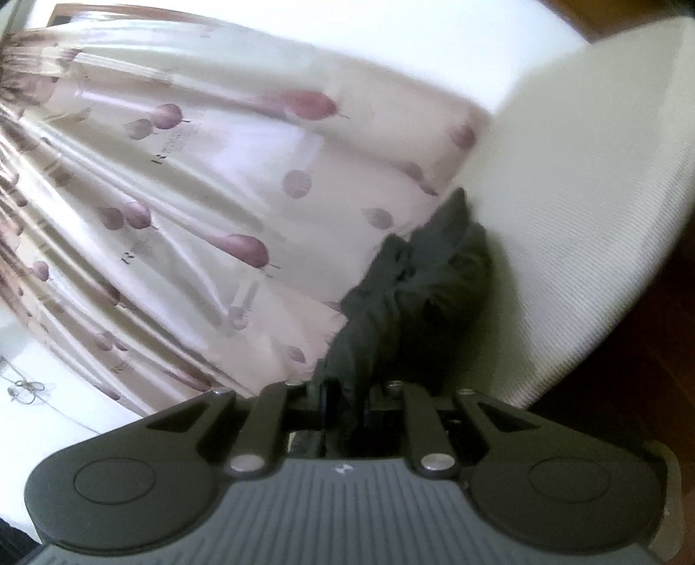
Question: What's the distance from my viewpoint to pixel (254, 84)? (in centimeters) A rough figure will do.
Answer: From the viewpoint of this photo, pixel (254, 84) is 61 cm away.

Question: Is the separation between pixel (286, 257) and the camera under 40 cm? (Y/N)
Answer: N

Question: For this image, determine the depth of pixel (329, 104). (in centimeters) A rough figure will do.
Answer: Seen from the camera, pixel (329, 104) lies at a depth of 62 cm.

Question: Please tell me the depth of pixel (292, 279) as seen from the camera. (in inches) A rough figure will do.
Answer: The estimated depth of pixel (292, 279) from the camera is 33 in.

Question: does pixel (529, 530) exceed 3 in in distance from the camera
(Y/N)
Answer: N

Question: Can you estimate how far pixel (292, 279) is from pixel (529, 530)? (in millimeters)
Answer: The straight-line distance between pixel (529, 530) and pixel (292, 279) is 827 mm.

